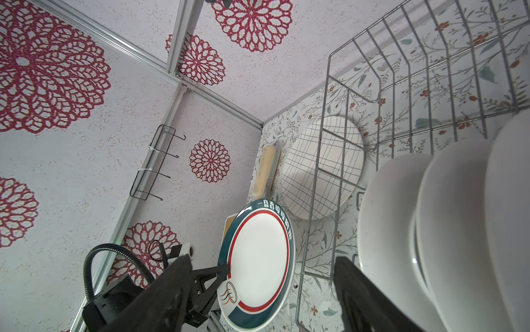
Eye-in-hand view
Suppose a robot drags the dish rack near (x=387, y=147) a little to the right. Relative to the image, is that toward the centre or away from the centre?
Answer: Away from the centre
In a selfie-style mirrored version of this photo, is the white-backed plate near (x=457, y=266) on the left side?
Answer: Yes
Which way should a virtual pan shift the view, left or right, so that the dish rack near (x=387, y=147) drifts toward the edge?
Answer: Left
